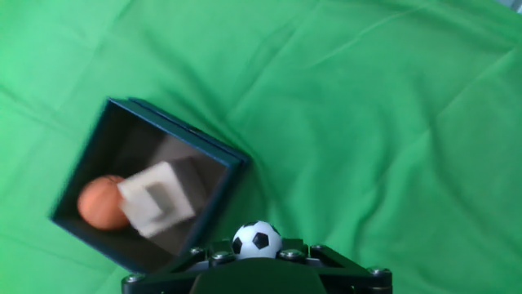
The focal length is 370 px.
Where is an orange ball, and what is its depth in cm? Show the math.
Position in the image: (100, 198)
Edge pixels: (99, 178), (105, 229)
Size in the image = √((105 − 99)² + (229 − 178)²) = 51 px
Real size ≈ 5.5 cm
Depth = focal length × real size ÷ size in the image = 370 × 5.5 ÷ 51 = 39.9 cm
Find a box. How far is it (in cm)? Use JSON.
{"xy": [140, 138], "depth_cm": 43.9}
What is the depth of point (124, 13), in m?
0.438
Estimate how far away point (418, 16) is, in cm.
39.2
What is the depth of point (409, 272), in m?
0.405
